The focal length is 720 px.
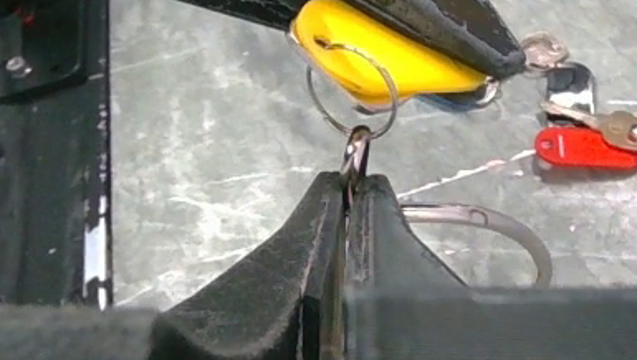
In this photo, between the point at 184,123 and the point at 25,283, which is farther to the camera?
the point at 184,123

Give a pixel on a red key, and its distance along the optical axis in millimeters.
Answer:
(584, 146), 314 millimeters

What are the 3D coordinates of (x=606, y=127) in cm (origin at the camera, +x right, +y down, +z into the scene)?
(13.3, -2.4, 32.0)

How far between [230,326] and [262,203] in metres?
0.28

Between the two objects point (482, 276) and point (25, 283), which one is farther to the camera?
point (25, 283)

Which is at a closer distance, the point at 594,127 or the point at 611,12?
the point at 594,127

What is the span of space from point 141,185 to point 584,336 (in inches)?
14.03

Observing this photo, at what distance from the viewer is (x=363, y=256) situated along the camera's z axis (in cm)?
9.9

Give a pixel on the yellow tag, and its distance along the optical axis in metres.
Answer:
[381,48], 0.133 metres

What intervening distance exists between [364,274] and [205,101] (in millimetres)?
318

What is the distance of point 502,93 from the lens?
349 mm

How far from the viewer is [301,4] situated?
13.7cm

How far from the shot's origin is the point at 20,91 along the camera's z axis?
0.42 m

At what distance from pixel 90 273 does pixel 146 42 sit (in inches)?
6.01

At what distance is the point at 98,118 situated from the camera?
1.341ft

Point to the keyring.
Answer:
(490,220)

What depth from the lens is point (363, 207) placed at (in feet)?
0.40

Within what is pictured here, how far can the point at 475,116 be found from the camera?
347 mm

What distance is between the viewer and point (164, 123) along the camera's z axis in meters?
0.40

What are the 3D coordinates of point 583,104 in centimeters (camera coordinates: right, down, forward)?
(12.6, -3.6, 33.1)
